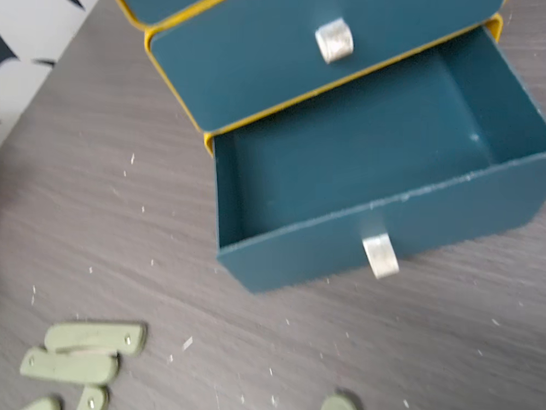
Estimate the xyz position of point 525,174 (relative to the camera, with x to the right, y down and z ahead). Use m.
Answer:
(0.125, -0.012, 0.197)

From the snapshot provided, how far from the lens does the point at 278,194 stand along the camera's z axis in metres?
0.30

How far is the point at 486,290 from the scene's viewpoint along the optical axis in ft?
0.76

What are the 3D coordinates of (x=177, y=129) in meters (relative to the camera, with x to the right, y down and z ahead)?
(-0.103, -0.073, 0.394)

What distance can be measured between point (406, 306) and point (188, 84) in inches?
7.35

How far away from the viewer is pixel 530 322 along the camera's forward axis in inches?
8.49

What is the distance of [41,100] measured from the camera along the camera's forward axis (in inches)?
20.65

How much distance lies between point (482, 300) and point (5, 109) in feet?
2.13

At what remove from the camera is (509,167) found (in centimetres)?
19.0

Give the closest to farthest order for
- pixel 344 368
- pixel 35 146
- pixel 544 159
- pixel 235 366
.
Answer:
1. pixel 544 159
2. pixel 344 368
3. pixel 235 366
4. pixel 35 146

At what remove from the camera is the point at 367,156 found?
0.30 metres

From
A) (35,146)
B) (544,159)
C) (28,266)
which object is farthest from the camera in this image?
(35,146)

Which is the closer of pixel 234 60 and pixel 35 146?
pixel 234 60

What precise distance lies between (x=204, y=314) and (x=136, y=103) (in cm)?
27.2

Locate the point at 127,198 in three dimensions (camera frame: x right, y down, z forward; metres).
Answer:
(-0.151, -0.005, 0.370)

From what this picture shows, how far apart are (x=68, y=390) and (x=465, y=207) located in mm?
321

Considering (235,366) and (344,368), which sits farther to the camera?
(235,366)

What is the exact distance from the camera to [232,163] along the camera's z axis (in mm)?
302

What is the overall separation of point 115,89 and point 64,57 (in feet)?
0.53

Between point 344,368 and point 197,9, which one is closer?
point 197,9

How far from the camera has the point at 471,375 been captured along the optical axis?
210 millimetres

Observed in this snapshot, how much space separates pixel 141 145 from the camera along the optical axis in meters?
0.40

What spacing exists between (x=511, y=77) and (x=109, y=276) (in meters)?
0.33
